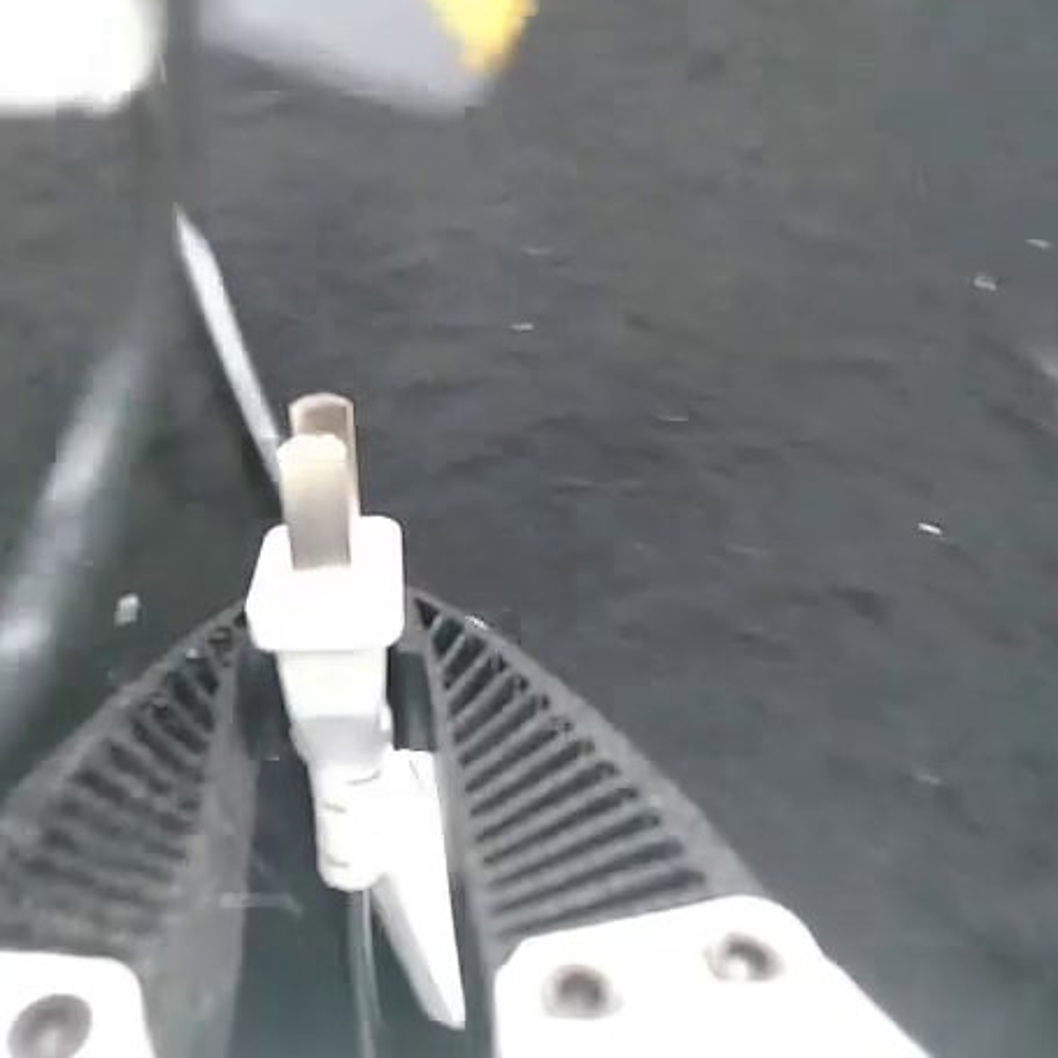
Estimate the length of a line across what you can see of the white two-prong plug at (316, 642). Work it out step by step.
Physical size ≈ 1.4 cm
Endpoints: (254, 642), (394, 642)
Apparent size = 394 - 254 = 140 px
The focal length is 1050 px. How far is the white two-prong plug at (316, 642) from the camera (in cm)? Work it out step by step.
Depth = focal length * physical size / apparent size = 1050 * 1.4 / 140 = 10.5 cm
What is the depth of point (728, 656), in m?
0.177
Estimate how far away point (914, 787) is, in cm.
17.6
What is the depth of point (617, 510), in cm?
18.2
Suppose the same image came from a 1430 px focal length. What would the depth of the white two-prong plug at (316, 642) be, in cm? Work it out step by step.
Depth = focal length * physical size / apparent size = 1430 * 1.4 / 140 = 14.3 cm
